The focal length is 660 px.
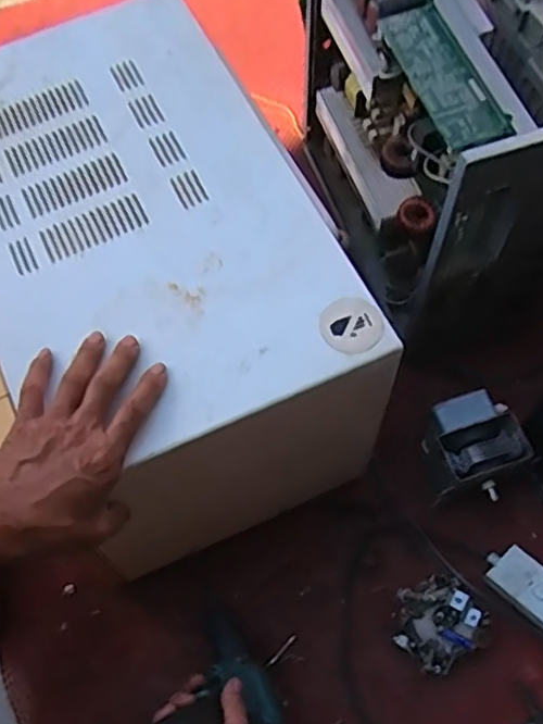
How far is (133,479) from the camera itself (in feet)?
1.710

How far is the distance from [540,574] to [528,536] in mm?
64

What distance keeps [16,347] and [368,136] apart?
51.1 centimetres

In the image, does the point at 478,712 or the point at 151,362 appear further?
the point at 478,712

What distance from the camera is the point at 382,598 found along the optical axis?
2.372 ft

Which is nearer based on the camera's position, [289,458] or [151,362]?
[151,362]

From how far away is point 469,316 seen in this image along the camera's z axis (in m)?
0.829

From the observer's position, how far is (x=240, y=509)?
27.42 inches

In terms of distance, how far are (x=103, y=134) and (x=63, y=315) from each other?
0.674 feet

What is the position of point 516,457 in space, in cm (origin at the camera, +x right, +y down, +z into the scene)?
(27.1, 11.0, 73.6)

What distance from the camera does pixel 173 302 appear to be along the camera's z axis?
578mm

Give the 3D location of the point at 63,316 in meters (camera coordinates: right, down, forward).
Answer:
(-0.180, -0.035, 0.576)

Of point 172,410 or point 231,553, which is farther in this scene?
point 231,553

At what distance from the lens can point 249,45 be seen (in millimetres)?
1246

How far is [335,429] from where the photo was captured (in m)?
0.626

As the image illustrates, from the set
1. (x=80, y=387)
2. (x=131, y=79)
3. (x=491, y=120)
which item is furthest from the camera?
(x=131, y=79)

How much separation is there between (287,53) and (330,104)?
1.157 feet

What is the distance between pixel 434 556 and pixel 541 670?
0.164 metres

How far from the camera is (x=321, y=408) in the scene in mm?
564

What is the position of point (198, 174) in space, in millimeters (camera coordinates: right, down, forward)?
(-70, -169, 654)

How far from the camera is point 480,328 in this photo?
84.8 centimetres

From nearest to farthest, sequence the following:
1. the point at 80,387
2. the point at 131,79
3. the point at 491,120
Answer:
the point at 80,387 < the point at 491,120 < the point at 131,79

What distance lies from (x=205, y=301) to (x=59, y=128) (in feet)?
0.834
